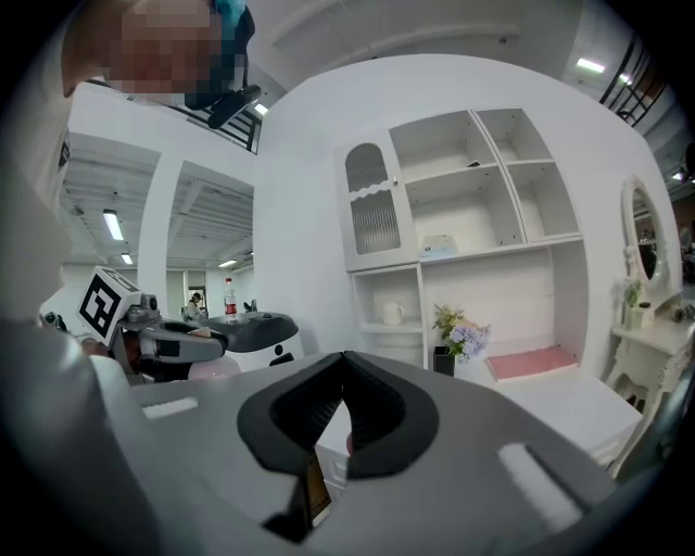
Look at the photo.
**Guess how far the mug near column 393, row 314 is from the lens. Measure in centimeters. Return JSON.**
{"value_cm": 66.2}

**What's the depth of point column 255, row 199 in this frame, in centimeters? Return JSON.**
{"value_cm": 143.5}

**Tell me the distance from the viewpoint to point column 374, row 306. Measure in centimeters. Return JSON.**
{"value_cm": 82.2}

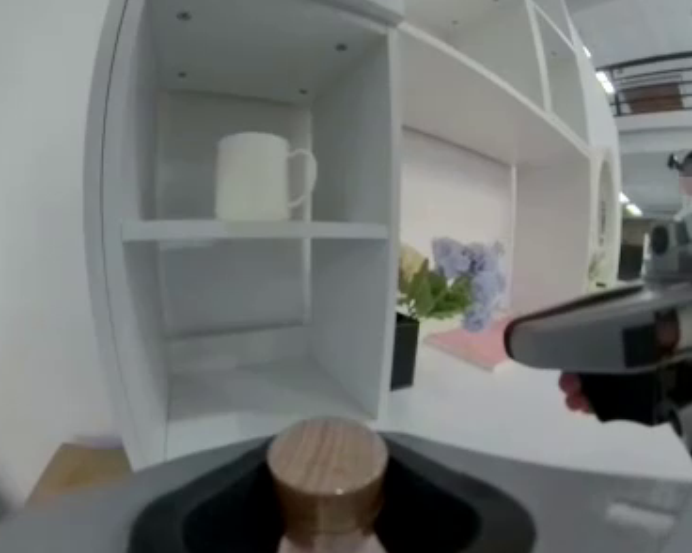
**Guess how far the small bottle near column 326, row 480 is from the lens. Measure in centimeters. Return JSON.**
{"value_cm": 7.1}

**What's the depth of the white mug near column 262, row 173 in this frame, in centimeters? Return JSON.**
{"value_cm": 27.4}

**Tell me the distance from the viewpoint to point column 324, row 542. Measure in centimeters. Return JSON.**
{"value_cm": 7.4}

